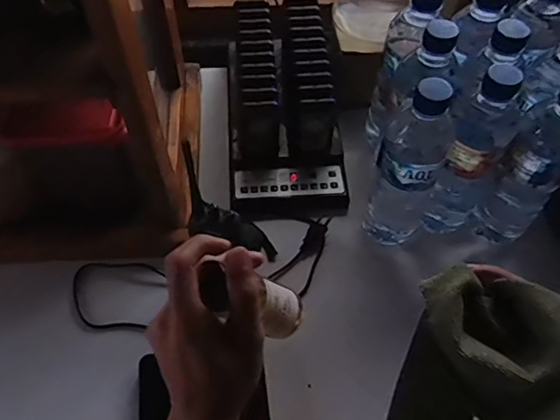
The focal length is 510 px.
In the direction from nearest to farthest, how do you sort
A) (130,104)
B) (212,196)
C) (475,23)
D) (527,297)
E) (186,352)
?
(186,352) < (527,297) < (130,104) < (475,23) < (212,196)

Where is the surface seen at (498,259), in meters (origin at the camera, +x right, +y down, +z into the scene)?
(0.262, 0.060, 0.632)

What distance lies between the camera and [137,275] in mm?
585

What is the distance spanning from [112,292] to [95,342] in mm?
60

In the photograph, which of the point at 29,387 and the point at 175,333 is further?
the point at 29,387

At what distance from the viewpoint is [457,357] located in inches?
13.62

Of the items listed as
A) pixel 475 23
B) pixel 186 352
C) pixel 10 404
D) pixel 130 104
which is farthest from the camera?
pixel 475 23

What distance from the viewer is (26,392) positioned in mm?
531

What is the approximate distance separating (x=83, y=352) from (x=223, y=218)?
0.220 metres

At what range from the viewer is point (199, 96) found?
0.739m

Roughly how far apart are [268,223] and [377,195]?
0.138 m

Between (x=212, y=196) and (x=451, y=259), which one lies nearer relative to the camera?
(x=451, y=259)

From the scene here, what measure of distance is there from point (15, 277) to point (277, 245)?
31.5 centimetres

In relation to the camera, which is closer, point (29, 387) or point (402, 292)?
point (29, 387)

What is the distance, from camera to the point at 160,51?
0.616 metres

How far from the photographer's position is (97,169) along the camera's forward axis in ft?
1.797

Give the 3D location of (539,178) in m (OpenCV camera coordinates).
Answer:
(0.253, -0.031, 0.518)

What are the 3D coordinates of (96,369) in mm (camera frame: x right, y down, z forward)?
(-193, 168, 528)

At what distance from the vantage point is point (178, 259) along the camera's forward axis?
1.039 feet

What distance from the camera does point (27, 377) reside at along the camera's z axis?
54.0 cm

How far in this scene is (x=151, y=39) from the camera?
59.4 cm

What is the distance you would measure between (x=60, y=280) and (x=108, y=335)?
100 millimetres

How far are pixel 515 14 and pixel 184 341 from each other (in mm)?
546
